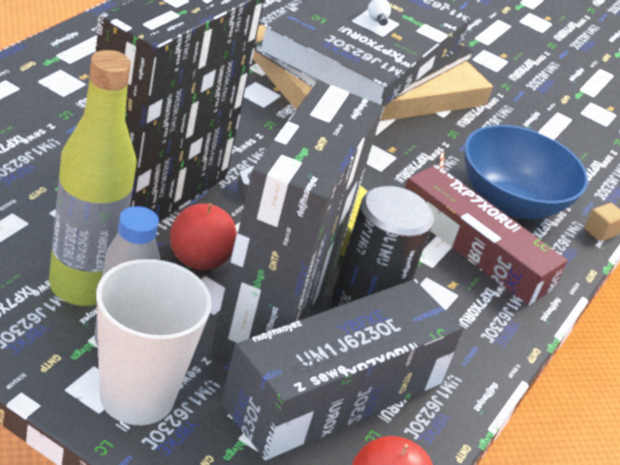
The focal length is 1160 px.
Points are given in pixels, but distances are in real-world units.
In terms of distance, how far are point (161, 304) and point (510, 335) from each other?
0.35 metres

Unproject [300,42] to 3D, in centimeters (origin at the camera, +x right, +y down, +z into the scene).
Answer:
(-1.0, -21.2, 129.6)

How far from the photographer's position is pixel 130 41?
0.96 m

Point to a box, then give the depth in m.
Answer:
(338,367), 0.918 m

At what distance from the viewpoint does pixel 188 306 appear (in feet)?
3.01

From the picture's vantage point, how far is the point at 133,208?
36.12 inches

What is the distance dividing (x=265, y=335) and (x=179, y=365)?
79mm

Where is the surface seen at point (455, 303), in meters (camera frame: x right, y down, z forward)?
(0.140, 0.069, 1.121)

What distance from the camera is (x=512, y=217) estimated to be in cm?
125.2

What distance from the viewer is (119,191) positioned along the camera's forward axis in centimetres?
94.4

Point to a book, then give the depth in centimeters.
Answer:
(364,45), 132.2 centimeters

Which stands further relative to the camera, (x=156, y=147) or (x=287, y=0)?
(x=287, y=0)

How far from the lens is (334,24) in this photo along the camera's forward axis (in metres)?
1.34

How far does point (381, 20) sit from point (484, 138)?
0.616 feet

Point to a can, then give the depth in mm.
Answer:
(383, 243), 999 mm

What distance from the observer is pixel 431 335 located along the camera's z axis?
970mm

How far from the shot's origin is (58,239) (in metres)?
0.98

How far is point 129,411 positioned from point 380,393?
208 millimetres

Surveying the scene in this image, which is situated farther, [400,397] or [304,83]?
[304,83]

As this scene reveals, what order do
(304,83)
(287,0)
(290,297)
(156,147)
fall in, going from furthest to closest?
(287,0) → (304,83) → (156,147) → (290,297)
